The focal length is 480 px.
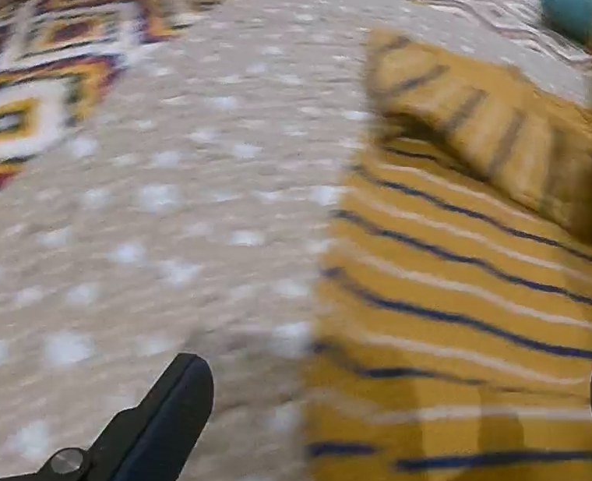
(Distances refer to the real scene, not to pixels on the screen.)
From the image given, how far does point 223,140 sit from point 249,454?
0.180 m

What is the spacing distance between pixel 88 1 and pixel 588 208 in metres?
0.471

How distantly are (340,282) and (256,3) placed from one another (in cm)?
33.3

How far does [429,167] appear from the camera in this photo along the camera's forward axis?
0.979ft

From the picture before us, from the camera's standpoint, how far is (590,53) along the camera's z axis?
675mm

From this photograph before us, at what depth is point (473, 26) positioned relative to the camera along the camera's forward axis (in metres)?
0.558

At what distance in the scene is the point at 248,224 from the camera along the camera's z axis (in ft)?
0.790

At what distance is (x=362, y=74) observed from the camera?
380mm

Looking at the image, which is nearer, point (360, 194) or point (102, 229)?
point (102, 229)

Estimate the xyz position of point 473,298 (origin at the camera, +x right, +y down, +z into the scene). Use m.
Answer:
(0.088, 0.030, 0.229)

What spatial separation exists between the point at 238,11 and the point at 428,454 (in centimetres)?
39.8

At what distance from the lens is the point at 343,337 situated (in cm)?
20.4

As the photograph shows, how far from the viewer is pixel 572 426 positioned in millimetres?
164

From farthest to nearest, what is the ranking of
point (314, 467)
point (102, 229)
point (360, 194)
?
point (360, 194) → point (102, 229) → point (314, 467)

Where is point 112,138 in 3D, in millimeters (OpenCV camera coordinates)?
(-108, -56, 259)

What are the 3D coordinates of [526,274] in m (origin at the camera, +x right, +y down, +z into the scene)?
(0.130, 0.021, 0.250)

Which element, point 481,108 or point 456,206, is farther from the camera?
point 481,108

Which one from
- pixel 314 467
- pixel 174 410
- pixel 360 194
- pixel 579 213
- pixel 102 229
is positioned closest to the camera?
pixel 174 410

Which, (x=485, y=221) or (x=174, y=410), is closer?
(x=174, y=410)

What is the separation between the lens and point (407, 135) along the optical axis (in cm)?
31.7

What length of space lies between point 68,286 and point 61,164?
0.081 metres

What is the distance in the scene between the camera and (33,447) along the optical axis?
0.454ft

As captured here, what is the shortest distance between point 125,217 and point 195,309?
0.061 metres
